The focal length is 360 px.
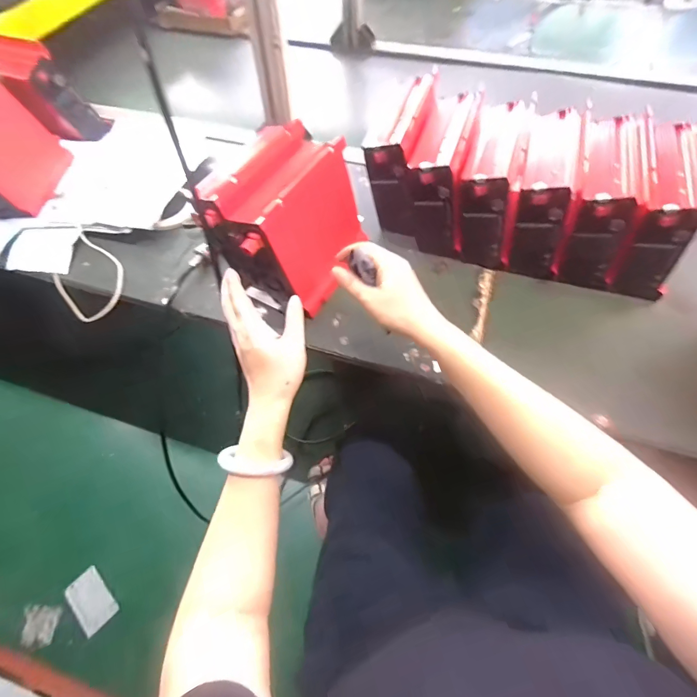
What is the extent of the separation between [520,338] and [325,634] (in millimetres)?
450

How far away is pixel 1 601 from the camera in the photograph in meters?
0.878

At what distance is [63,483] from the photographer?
103.5 cm

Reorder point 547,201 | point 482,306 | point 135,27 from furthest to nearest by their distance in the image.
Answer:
point 135,27 → point 482,306 → point 547,201

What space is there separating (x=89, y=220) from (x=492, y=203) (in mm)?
611

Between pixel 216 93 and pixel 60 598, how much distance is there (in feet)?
4.505

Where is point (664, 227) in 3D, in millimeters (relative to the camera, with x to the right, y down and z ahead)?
(359, -138, 414)

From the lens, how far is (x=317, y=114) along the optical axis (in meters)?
0.952

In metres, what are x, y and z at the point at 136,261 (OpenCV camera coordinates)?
(-0.336, -0.138, 0.575)

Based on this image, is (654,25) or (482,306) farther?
(654,25)

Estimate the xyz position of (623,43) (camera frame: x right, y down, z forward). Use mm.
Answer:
(808, -896, 1067)

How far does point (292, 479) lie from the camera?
42.68 inches

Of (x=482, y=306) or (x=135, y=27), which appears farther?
(x=135, y=27)

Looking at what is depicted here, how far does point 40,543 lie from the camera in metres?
0.957

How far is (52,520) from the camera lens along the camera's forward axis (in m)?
0.991

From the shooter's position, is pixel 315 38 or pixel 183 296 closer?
pixel 183 296

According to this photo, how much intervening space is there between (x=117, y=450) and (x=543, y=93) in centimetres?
147.4

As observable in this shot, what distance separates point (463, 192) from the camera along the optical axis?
455mm

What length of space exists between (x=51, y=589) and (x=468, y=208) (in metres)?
1.300

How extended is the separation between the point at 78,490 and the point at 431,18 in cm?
161.0

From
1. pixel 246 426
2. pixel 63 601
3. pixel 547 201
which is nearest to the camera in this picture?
pixel 246 426

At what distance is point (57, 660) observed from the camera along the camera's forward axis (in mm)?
862

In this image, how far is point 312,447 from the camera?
1.176m
